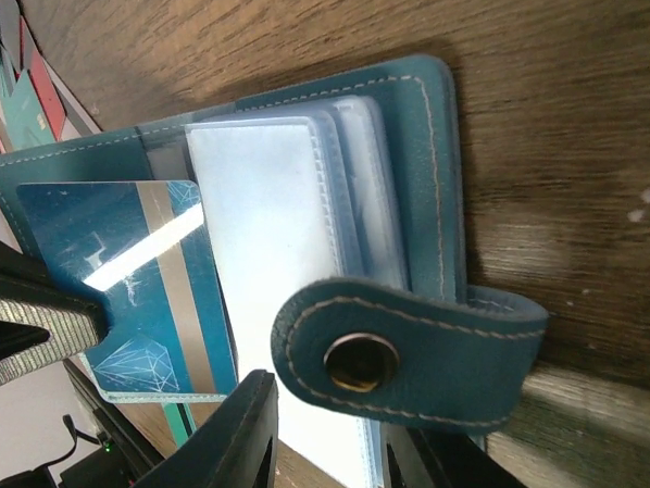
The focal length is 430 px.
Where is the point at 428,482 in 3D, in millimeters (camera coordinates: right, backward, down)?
(15, -60, 34)

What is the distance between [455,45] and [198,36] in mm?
76

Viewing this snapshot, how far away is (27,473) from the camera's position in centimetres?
44.3

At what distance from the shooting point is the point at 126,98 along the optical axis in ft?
0.52

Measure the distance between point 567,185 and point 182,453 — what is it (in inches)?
2.66

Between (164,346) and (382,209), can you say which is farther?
(164,346)

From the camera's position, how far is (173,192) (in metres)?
0.12

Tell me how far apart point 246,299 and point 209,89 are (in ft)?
0.19

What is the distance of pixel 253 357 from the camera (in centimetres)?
12.6

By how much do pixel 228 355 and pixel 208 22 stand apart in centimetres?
9.9

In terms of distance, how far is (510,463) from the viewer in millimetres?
88

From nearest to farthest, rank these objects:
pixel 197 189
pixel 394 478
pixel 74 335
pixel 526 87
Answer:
pixel 526 87, pixel 394 478, pixel 197 189, pixel 74 335

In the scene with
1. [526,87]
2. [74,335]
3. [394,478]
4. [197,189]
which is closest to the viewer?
[526,87]

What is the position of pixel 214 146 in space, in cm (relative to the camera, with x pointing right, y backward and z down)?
(-2.6, -10.1, -2.3)

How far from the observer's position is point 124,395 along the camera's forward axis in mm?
158

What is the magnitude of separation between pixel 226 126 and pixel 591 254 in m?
0.07

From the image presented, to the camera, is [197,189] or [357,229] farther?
[197,189]

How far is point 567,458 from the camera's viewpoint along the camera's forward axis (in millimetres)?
78

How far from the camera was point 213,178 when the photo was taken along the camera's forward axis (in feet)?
0.35

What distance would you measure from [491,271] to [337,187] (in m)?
0.03

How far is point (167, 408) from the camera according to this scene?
28.4 centimetres

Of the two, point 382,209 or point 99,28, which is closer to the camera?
point 382,209

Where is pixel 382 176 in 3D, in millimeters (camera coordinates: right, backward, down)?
(10, -74, -12)
